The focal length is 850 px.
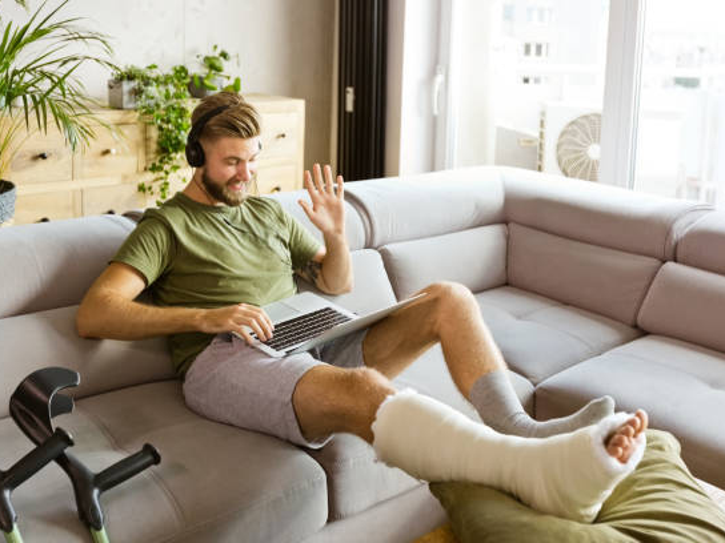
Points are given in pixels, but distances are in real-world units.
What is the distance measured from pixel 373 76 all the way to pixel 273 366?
2.79 m

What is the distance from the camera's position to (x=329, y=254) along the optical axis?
2315 mm

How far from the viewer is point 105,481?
1.57 metres

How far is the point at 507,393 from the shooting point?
1.79 m

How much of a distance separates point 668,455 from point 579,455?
0.33 meters

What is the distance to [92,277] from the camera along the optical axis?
2110 mm

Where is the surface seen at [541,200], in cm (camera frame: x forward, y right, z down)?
(302, 64, -25)

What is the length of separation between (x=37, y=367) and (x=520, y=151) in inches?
112

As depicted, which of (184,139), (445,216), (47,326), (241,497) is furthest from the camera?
(184,139)

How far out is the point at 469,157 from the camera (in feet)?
14.7

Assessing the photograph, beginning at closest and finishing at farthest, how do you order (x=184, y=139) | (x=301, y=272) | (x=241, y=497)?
(x=241, y=497), (x=301, y=272), (x=184, y=139)

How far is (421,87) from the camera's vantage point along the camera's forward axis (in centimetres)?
444

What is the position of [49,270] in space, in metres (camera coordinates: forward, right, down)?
(2.06, -0.75, 0.00)

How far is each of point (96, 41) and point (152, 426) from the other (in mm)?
2535

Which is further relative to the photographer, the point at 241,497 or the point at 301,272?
the point at 301,272

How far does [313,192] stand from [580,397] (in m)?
0.89

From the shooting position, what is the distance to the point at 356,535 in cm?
191

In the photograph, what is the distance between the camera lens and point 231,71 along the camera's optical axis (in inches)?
170

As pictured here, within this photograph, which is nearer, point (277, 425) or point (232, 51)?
point (277, 425)

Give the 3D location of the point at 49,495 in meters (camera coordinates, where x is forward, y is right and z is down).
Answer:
(1.60, -0.58, 0.42)

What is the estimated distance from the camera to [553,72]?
13.0 ft

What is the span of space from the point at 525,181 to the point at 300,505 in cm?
177
